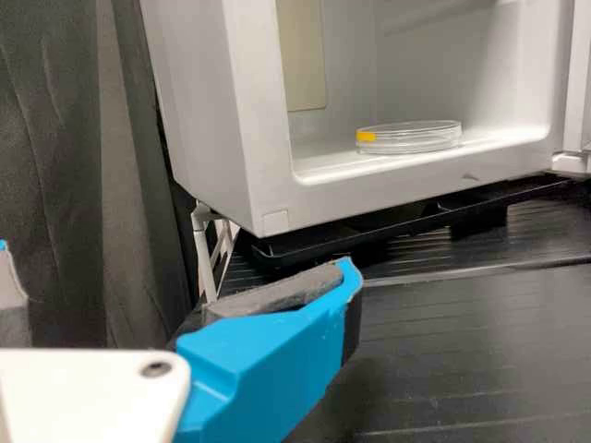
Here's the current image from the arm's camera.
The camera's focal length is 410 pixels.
the dish at column 408, row 137 distance from the surface at column 550, row 371 (cm) = 21.8
real distance the surface at column 344, row 391 to the surface at column 79, row 257 (cm) = 66.9
measured distance the surface at column 365, row 221 to the surface at column 545, row 85 (cm) = 21.9
the surface at column 226, row 192 camera depth (cm) = 30.8
depth of the dish at column 408, row 137 (cm) = 35.4
spatial distance the surface at column 405, row 270 to the surface at column 226, row 192 (cm) = 14.2
the surface at column 344, row 391 depth value (cm) = 18.5
